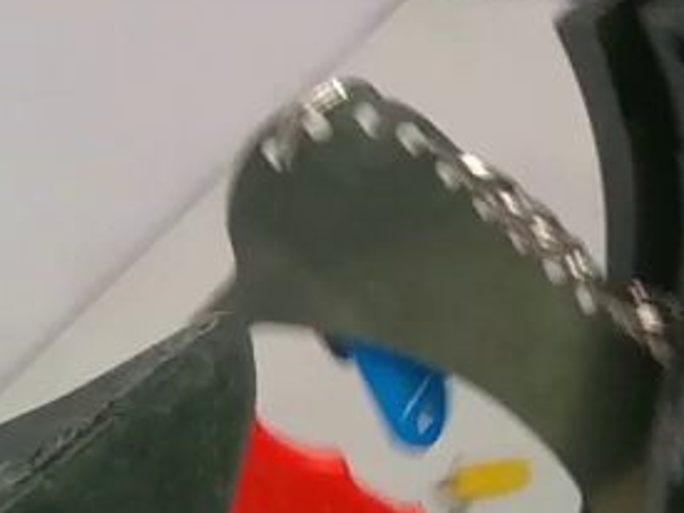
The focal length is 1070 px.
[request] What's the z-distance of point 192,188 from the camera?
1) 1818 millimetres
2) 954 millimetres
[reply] 2)
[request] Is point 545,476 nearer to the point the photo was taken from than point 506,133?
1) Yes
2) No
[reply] 1)
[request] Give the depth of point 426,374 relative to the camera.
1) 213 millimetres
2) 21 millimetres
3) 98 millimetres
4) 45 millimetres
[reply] 1)
